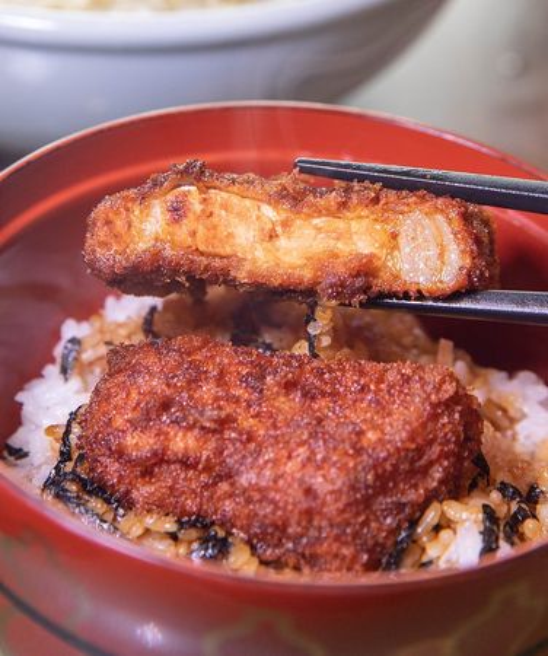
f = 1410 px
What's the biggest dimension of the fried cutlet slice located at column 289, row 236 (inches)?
around 3.3 in
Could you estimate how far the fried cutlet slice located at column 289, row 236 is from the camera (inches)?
It's roughly 11.3 in from the lens.
